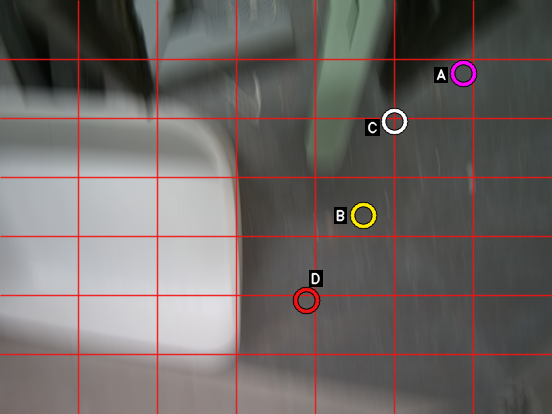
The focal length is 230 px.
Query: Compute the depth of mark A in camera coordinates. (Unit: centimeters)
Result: ~19.0 centimetres
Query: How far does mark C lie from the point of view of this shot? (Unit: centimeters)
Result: ~20.7 centimetres
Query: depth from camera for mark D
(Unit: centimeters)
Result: ~29.3 centimetres
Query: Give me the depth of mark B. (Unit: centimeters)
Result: ~24.2 centimetres
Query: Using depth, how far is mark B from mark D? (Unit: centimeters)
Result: ~12.6 centimetres
